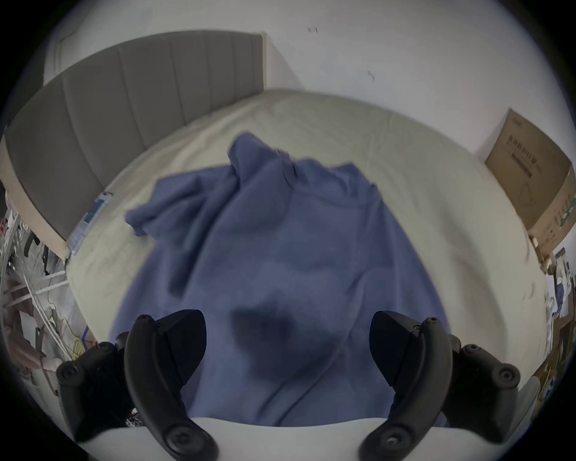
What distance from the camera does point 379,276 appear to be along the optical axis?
0.157 metres

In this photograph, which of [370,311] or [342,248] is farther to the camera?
[342,248]

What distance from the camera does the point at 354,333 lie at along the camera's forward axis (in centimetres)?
12.6

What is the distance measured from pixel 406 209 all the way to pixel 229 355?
28.1cm

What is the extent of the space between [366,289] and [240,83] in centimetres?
87.1

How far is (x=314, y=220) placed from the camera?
7.68 inches

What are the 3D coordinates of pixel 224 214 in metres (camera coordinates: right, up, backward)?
(-0.064, 0.016, -0.166)

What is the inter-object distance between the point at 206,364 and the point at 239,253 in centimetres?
10.4

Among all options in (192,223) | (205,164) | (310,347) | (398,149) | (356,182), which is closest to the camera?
(310,347)

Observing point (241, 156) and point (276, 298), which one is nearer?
point (276, 298)

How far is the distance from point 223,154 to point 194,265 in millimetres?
224

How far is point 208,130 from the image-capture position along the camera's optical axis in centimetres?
36.4

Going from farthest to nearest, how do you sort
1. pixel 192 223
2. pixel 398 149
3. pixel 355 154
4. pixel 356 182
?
pixel 398 149 → pixel 355 154 → pixel 356 182 → pixel 192 223

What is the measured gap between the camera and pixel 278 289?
0.143 meters

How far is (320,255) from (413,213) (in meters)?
0.168

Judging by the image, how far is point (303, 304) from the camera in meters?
0.138

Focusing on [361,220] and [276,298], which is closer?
[276,298]

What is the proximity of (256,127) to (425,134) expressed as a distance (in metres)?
0.695

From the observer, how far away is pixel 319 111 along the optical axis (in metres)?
0.471

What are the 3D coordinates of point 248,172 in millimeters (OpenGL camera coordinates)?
(-49, 72, -204)

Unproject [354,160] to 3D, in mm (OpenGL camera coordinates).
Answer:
(121, 129, -286)

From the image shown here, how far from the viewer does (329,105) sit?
54.3 centimetres

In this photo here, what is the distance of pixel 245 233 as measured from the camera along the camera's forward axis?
16.7cm
